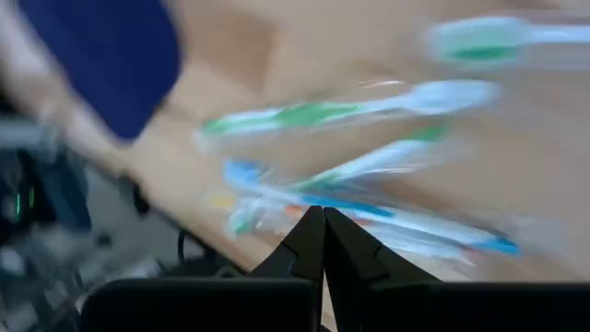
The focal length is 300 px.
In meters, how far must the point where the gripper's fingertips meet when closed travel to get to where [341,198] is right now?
0.086

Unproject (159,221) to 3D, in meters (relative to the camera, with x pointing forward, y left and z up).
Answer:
(0.348, 0.159, -0.064)

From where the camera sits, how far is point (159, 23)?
0.203 m

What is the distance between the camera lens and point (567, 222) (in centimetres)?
13.4

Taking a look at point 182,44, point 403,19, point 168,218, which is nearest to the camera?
point 403,19

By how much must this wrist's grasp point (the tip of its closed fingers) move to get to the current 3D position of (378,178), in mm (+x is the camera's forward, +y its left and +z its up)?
(64, -37, 12)

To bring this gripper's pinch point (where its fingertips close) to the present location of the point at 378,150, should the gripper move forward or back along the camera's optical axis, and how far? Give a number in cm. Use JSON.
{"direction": "forward", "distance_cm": 5.6}

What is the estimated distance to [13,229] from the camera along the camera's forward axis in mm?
519

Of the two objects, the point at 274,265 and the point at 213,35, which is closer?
the point at 274,265

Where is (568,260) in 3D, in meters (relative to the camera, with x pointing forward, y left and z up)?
(0.141, -0.130, -0.044)

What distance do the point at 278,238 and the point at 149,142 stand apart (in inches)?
5.98

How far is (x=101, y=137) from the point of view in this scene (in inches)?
12.81

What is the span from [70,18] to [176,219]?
0.203 meters

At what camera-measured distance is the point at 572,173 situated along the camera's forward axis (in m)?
0.125

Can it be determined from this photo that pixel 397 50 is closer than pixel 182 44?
Yes

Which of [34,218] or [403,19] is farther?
[34,218]

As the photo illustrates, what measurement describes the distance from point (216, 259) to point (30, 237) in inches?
18.62

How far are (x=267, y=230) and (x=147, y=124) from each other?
0.472ft

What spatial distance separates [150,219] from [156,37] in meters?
0.225

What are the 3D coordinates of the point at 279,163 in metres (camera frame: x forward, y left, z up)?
(0.207, 0.011, 0.002)

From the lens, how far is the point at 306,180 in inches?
7.95

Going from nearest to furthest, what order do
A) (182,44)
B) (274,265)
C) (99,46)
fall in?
(274,265) → (182,44) → (99,46)

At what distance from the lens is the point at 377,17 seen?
13.5cm

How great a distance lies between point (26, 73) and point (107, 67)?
0.602ft

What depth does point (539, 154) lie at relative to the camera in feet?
0.417

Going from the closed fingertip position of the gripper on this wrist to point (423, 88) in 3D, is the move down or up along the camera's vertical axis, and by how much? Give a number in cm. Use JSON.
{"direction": "up", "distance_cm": 5.5}

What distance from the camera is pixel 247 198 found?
24.4 cm
